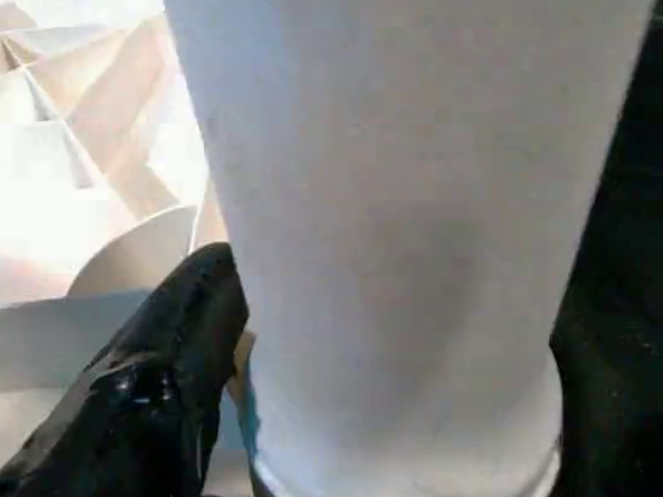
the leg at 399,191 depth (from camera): 2.0 in
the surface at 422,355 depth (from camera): 2.5 in
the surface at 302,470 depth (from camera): 3.2 in
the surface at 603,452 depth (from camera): 2.6 in
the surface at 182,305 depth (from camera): 3.2 in
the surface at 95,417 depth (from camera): 2.4 in
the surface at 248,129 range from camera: 2.0 in
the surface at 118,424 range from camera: 2.5 in
